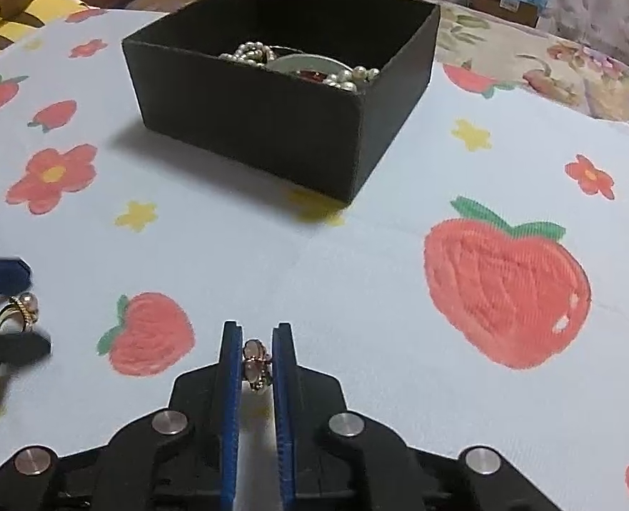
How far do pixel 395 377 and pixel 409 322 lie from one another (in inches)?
0.89

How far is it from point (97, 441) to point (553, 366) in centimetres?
16.5

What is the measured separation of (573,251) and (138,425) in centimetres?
19.1

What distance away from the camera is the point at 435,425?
135mm

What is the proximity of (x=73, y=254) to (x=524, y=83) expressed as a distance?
99.2 centimetres

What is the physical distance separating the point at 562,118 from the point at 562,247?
12.1cm

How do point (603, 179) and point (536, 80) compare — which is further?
point (536, 80)

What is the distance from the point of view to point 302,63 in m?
0.22

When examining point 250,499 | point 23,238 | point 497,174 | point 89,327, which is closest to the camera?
point 250,499

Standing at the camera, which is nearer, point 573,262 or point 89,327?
point 89,327

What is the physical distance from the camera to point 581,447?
12.6cm

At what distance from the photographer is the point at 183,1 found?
940 mm

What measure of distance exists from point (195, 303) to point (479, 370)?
0.352 feet

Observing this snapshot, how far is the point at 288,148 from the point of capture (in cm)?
18.7

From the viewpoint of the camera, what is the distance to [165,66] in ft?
0.60

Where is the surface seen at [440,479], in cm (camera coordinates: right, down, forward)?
(2.6, 4.4, 7.6)

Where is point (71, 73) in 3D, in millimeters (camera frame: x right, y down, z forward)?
(-182, -139, 278)

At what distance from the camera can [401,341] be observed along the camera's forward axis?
0.15m

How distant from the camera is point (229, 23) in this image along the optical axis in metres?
0.25

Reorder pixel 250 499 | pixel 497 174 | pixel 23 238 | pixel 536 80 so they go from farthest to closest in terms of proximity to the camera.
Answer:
pixel 536 80, pixel 497 174, pixel 23 238, pixel 250 499

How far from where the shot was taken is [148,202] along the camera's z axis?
19.3cm

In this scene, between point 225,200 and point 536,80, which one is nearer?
point 225,200

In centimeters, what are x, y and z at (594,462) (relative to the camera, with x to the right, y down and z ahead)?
(10.4, 7.5, 12.2)
